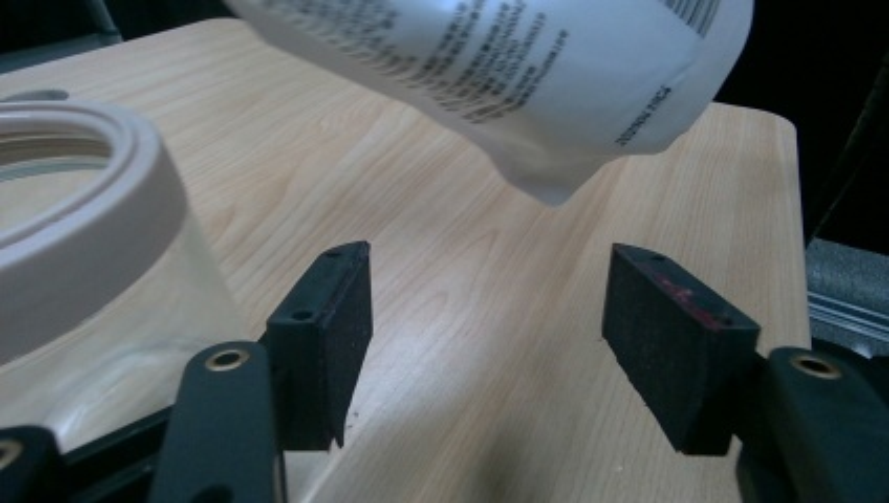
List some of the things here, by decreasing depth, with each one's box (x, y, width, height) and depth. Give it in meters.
- white plastic packet: [226, 0, 527, 205]; 0.116 m
- clear plastic jar: [0, 103, 245, 348]; 0.082 m

